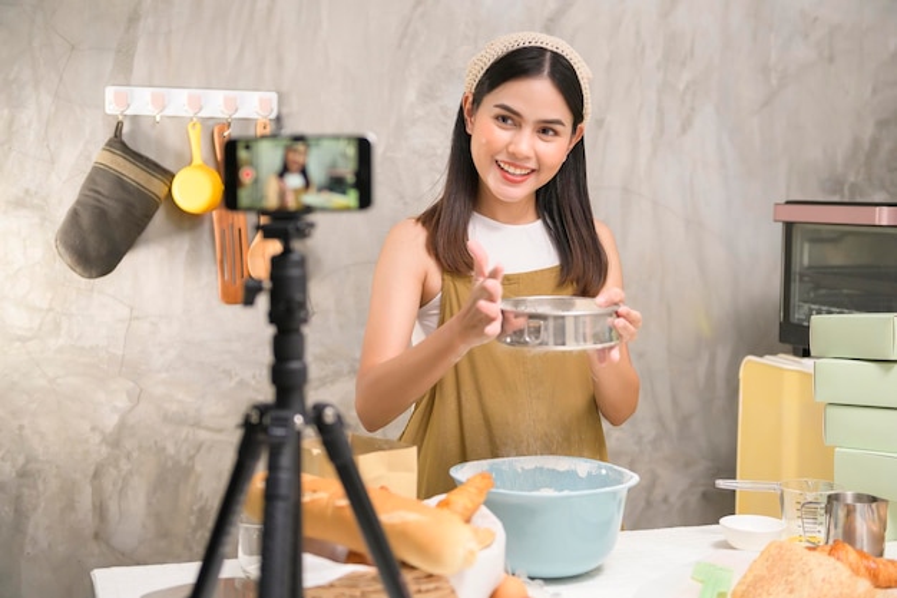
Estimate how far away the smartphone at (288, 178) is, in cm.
90.7
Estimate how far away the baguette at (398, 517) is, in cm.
121.1
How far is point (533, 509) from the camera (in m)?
1.468
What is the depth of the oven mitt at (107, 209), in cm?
271.3
